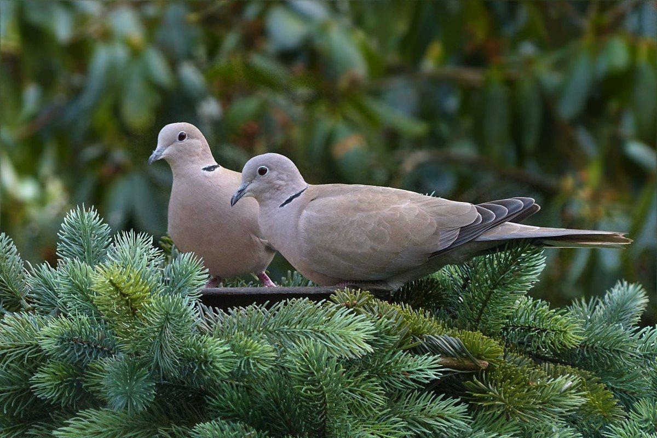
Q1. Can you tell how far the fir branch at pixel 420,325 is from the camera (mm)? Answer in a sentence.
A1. The image puts the fir branch at pixel 420,325 at a depth of 844 mm.

